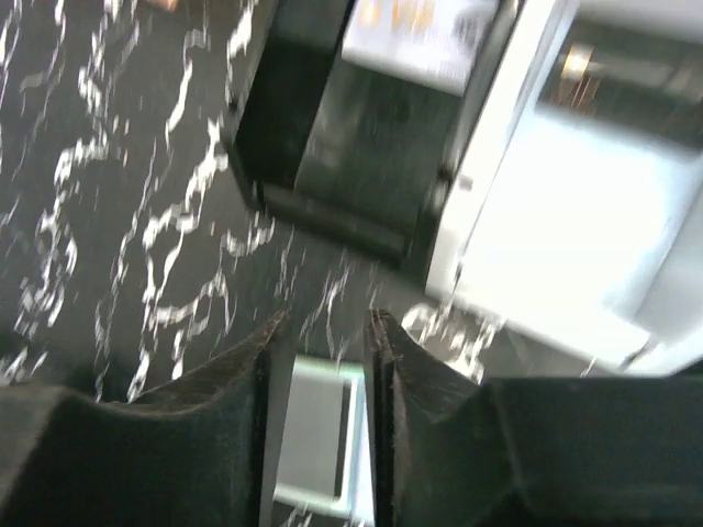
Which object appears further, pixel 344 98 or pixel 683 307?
pixel 344 98

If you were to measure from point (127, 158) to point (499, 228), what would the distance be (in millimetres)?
283

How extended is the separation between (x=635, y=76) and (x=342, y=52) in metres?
0.166

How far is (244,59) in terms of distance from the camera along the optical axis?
0.299 metres

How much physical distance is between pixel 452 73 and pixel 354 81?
6.1 centimetres

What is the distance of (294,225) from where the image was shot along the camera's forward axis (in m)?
0.262

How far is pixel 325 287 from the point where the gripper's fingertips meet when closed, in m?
0.142

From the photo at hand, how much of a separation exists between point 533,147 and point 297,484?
26.6 centimetres

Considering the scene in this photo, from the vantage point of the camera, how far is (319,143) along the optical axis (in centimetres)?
28.5

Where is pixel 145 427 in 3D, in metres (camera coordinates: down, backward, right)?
(0.015, -0.040, -0.019)

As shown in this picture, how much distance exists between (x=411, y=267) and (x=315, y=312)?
0.089m

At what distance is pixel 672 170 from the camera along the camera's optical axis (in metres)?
0.223

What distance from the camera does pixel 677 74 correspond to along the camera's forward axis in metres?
0.218

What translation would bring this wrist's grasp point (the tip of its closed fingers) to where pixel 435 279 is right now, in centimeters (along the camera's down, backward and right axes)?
(-1.0, -8.1, 5.2)

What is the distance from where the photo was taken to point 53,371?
1.249 ft

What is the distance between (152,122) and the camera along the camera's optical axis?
1.075ft

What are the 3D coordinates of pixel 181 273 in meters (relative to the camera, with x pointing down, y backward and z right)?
(0.005, -0.328, -0.130)

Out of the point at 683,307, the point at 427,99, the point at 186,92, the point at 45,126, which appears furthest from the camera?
the point at 45,126

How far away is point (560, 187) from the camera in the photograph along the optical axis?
24.0 centimetres

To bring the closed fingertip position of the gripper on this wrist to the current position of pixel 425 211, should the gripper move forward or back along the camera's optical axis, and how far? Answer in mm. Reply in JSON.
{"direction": "forward", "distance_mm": 45}

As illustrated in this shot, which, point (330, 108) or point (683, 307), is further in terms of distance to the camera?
point (330, 108)

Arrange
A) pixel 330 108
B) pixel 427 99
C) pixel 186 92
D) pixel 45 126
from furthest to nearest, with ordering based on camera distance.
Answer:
pixel 45 126, pixel 186 92, pixel 330 108, pixel 427 99

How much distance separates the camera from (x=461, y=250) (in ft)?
0.685

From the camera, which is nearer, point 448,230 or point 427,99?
point 448,230

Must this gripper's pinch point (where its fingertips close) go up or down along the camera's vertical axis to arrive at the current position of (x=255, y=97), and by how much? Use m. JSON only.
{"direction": "up", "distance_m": 0.105}

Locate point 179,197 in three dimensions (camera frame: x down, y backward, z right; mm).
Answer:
(-53, -324, -130)

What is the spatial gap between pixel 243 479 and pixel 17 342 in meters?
0.441
